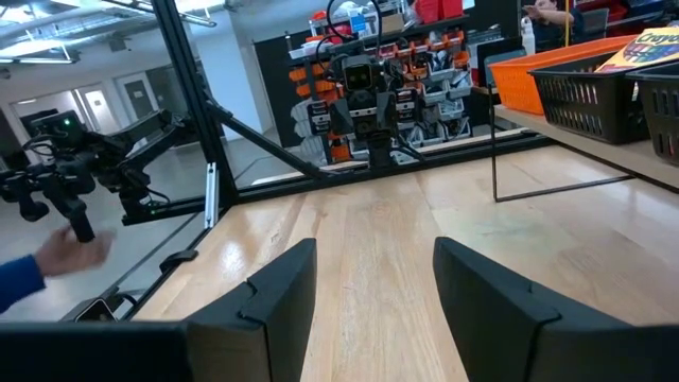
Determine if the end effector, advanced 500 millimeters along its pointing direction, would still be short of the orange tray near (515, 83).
No
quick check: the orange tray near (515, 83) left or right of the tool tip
right
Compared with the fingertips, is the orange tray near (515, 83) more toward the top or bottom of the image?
Top
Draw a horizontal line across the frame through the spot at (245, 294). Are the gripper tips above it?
Yes
